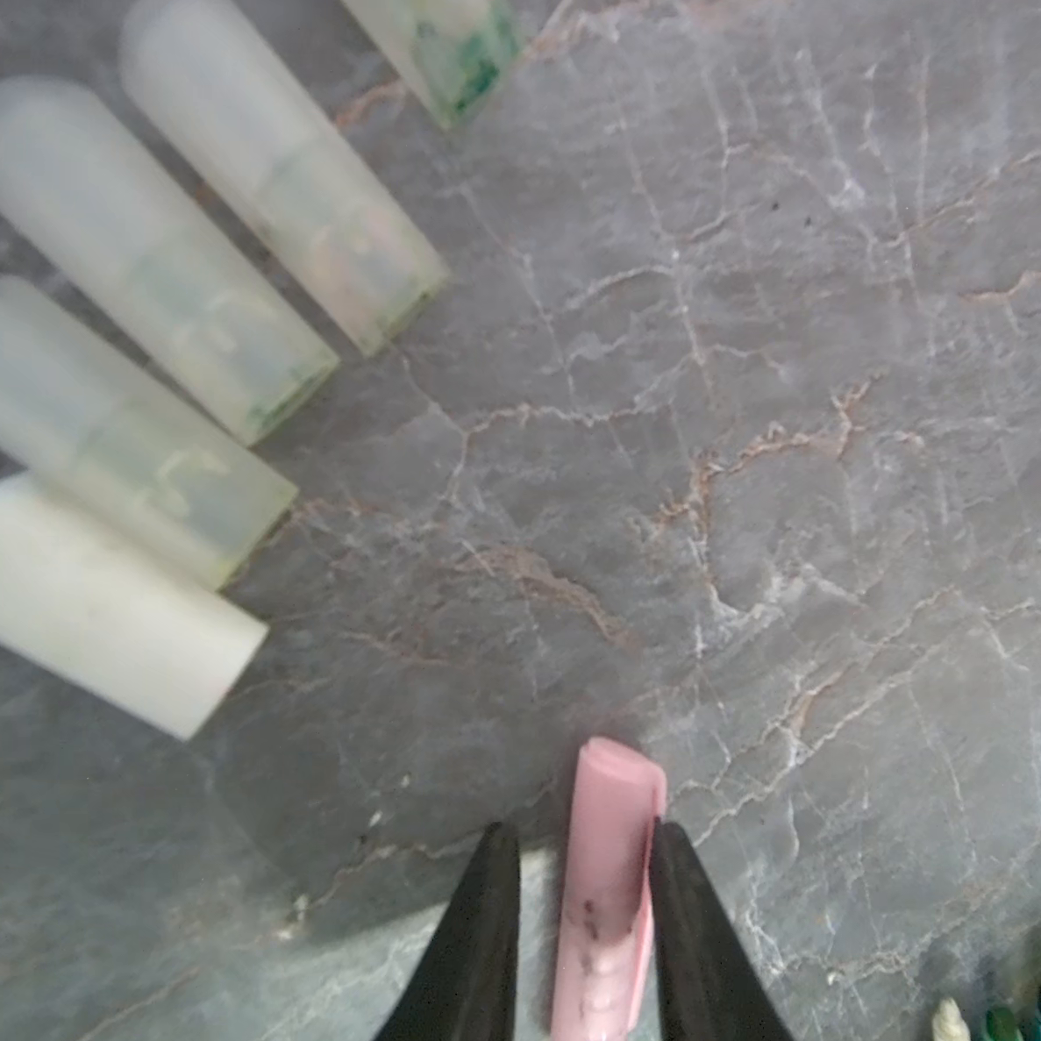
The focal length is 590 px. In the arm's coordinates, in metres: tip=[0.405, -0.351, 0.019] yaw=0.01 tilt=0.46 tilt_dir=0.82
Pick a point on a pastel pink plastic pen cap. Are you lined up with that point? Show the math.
Pastel pink plastic pen cap: at (596, 982)
Where the gripper would land: (575, 847)
Error right in the image ~ 0.004 m
Error up in the image ~ -0.023 m
Image right, in the arm's axes = (cos(yaw), sin(yaw)) = (cos(0.01), sin(0.01)) = (1.000, 0.010)
Image up, in the arm's axes = (-sin(yaw), cos(yaw)) = (-0.010, 1.000)
Move = error right * image right + error up * image up = 0.004 * (1.000, 0.010) + (-0.023) * (-0.010, 1.000) = (0.004, -0.023) m
Target = tip + move = (0.405, -0.351) + (0.004, -0.023) = (0.409, -0.374) m
Length of the move = sqrt(0.004**2 + (-0.023)**2) = 0.023 m
Lined up (within 0.02 m)? 0.023 >= 0.02, so no
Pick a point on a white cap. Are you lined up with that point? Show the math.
White cap: at (17, 569)
Where the gripper would land: (575, 847)
Error right in the image ~ -0.064 m
Error up in the image ~ 0.050 m
Image right, in the arm's axes = (cos(yaw), sin(yaw)) = (cos(0.01), sin(0.01)) = (1.000, 0.010)
Image up, in the arm's axes = (-sin(yaw), cos(yaw)) = (-0.010, 1.000)
Move = error right * image right + error up * image up = -0.064 * (1.000, 0.010) + 0.050 * (-0.010, 1.000) = (-0.065, 0.049) m
Target = tip + move = (0.405, -0.351) + (-0.065, 0.049) = (0.340, -0.302) m
Length of the move = sqrt((-0.065)**2 + 0.049**2) = 0.081 m
Lined up (within 0.02 m)? 0.081 >= 0.02, so no
